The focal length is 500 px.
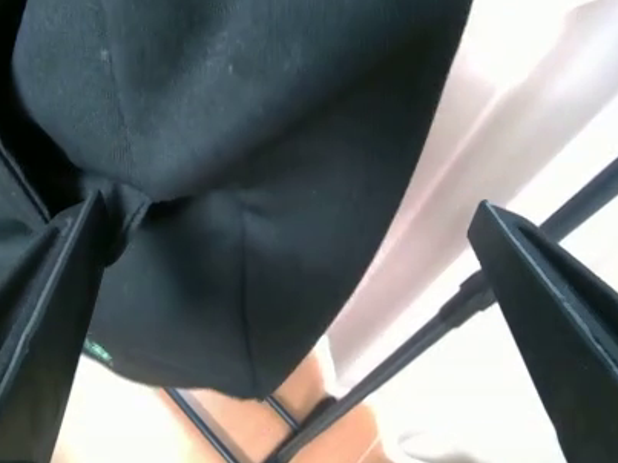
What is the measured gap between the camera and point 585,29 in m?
0.542

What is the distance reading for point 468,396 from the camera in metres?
0.957

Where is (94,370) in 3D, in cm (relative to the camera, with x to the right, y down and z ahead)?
(-48.2, 31.1, 103.9)

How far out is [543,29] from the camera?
56.6 centimetres

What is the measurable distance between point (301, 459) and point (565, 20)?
945 mm

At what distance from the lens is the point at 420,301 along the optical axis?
936mm

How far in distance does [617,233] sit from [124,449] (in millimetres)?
947

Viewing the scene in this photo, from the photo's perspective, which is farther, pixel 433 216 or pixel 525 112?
pixel 433 216

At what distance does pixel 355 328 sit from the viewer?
45.22 inches

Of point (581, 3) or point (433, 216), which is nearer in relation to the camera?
point (581, 3)

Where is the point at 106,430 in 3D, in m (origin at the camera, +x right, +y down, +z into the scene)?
(-0.431, 0.423, 0.983)

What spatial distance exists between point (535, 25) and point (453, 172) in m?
0.231

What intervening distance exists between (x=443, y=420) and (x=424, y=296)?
0.303 metres

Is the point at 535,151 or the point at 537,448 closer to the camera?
the point at 535,151

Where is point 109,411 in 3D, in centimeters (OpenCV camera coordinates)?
(-43.3, 39.1, 100.6)

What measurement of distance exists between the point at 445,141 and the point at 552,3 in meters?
0.222

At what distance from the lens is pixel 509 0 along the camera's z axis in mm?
570

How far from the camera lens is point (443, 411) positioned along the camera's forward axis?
3.374ft

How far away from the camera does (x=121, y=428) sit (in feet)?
3.264

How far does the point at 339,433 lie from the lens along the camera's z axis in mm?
1142

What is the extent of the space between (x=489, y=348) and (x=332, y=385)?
1.532 feet
